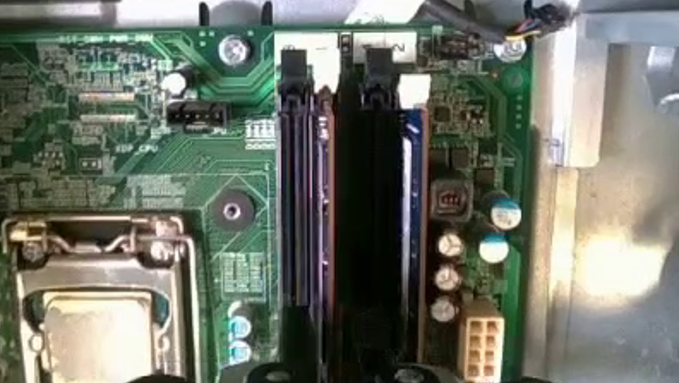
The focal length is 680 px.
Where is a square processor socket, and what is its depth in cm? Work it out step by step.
Pixel: (100, 332)
Edges: (46, 348), (154, 343)
Size in pixels = √((154 - 46)² + (348 - 343)²) = 108 px
Real size ≈ 3.1 cm
Distance from the camera = focal length × real size / size in pixels = 680 × 3.1 / 108 = 19.5 cm
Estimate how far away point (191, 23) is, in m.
0.186
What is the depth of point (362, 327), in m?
0.152
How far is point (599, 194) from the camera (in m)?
0.201
